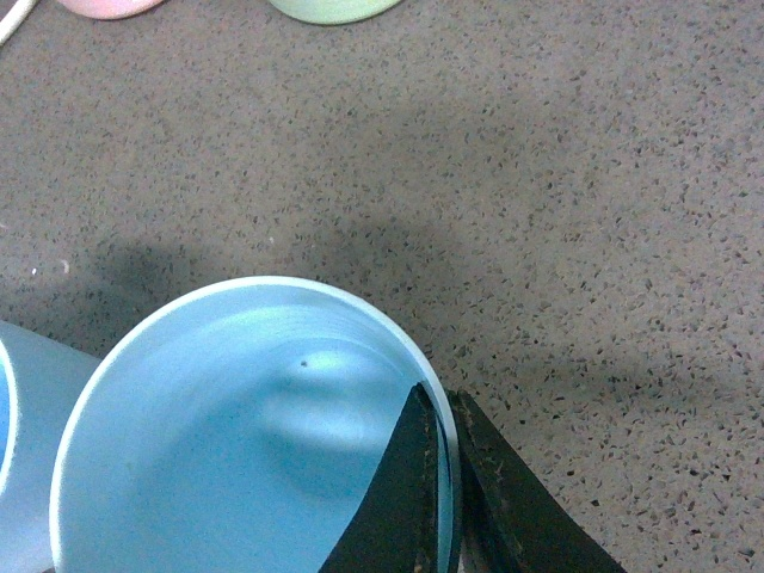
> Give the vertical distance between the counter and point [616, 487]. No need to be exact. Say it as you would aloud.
Zero millimetres
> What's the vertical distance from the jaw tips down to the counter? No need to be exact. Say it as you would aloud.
Seventy-four millimetres
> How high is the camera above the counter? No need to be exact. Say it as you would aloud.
One hundred seventy-six millimetres
